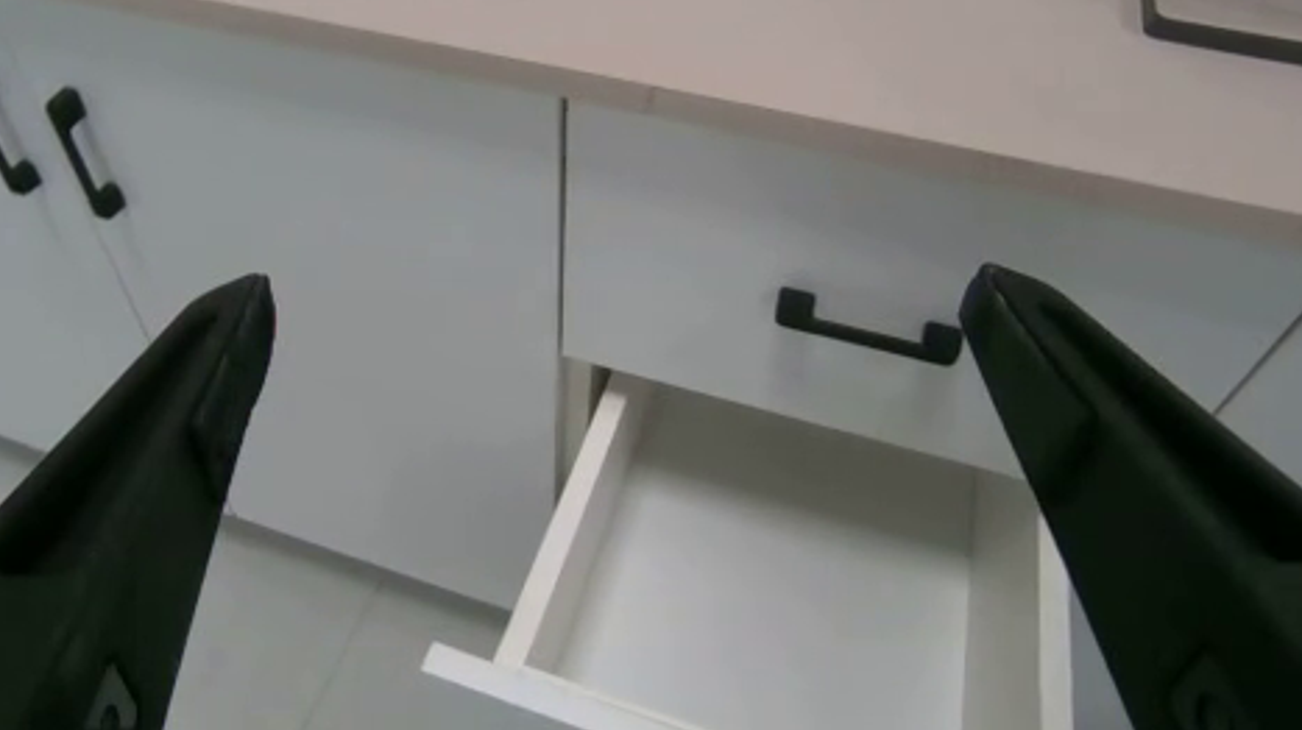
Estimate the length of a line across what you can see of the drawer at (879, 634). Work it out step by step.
Actual span ≈ 32.5 cm
Opposite edges: (545, 544), (1069, 686)
Span in pixels = √((1069 − 545)² + (686 − 544)²) = 543 px
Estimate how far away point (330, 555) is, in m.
1.056
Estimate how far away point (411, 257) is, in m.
0.609
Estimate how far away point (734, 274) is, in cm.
53.3
